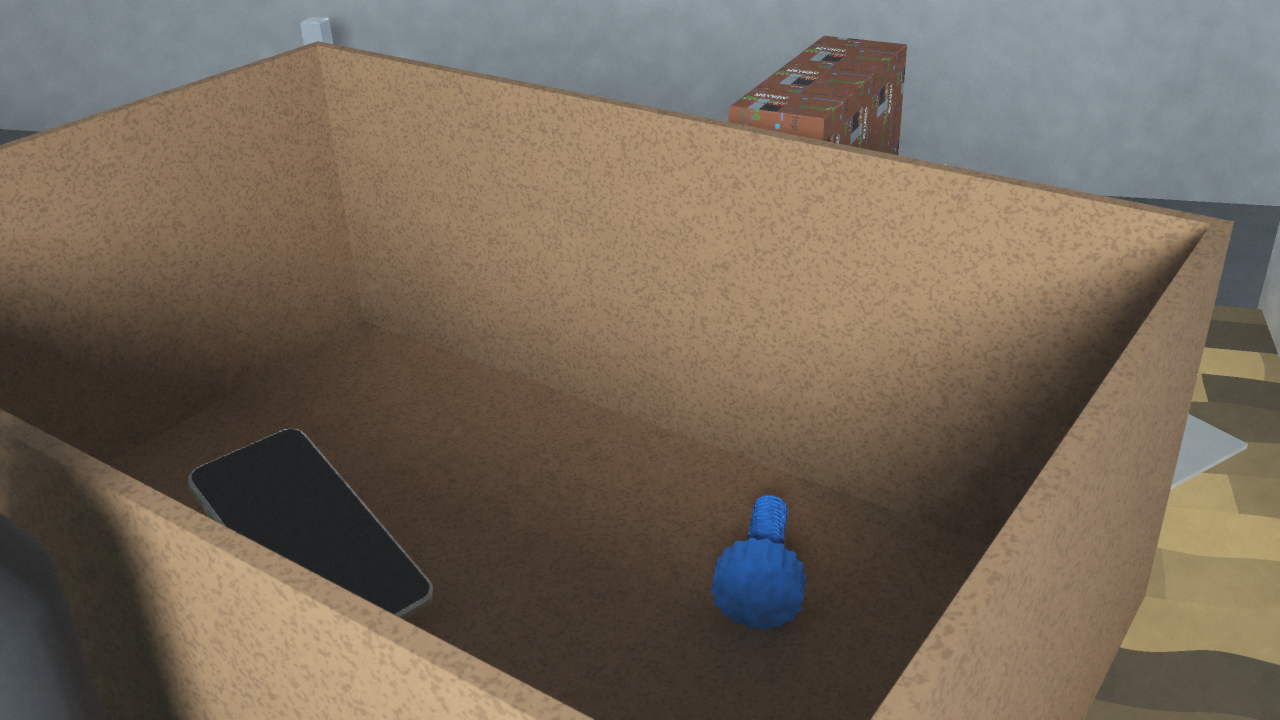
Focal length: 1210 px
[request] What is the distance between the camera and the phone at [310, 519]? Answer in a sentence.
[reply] The depth is 652 mm.
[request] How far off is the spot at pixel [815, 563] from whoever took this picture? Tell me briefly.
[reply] About 680 mm from the camera.
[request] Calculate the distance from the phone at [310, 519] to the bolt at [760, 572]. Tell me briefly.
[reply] Around 243 mm.
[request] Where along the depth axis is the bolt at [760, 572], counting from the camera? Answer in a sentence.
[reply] The bolt at [760, 572] sits about 616 mm away.
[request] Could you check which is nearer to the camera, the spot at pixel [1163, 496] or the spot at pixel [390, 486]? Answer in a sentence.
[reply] Pretty sure it's the spot at pixel [1163, 496].
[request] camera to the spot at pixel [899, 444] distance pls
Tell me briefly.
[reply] 695 mm from the camera.
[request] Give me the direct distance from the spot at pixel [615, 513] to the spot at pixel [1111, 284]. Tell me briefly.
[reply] Estimated: 309 mm.
